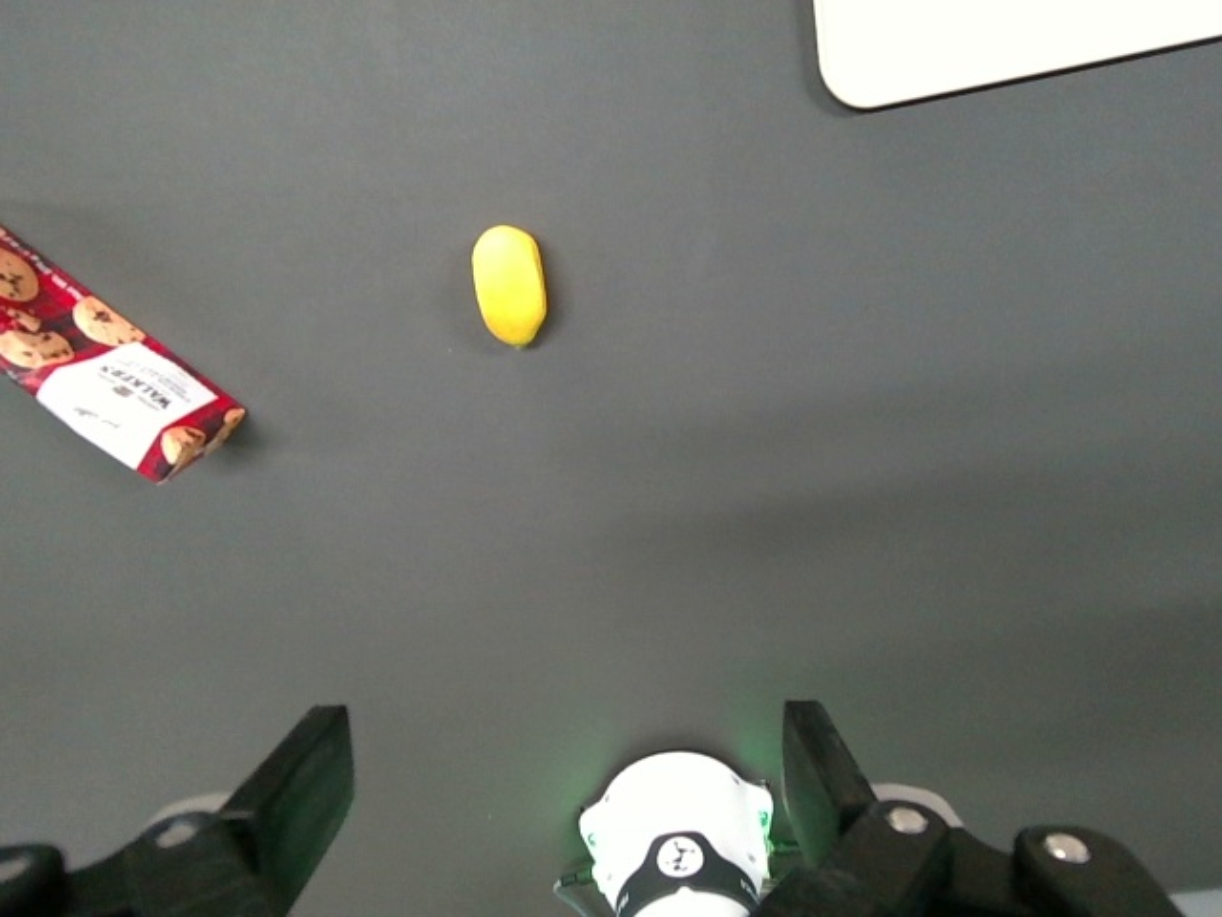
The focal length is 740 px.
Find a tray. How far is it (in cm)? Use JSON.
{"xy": [993, 37], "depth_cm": 51.5}
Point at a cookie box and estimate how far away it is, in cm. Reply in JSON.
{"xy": [117, 363], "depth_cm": 53.3}
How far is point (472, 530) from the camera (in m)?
0.630
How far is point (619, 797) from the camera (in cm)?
69.2
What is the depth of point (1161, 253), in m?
0.565
